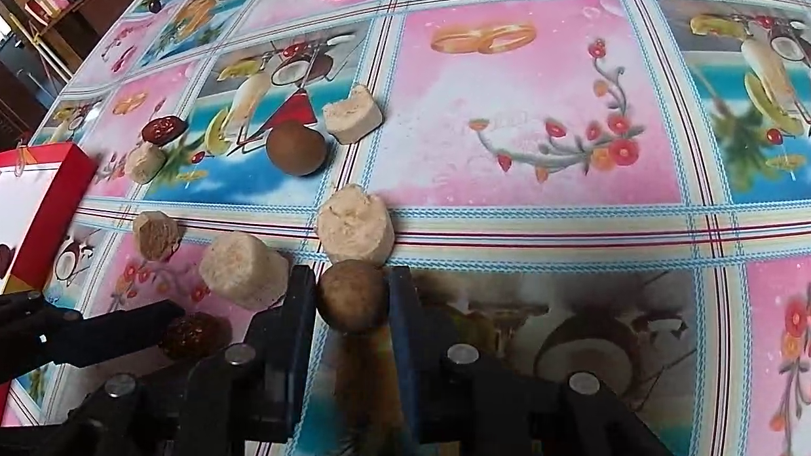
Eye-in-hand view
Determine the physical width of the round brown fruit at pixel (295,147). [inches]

Probably around 1.0 inches.

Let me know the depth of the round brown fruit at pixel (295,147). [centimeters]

It's about 16.4 centimeters away.

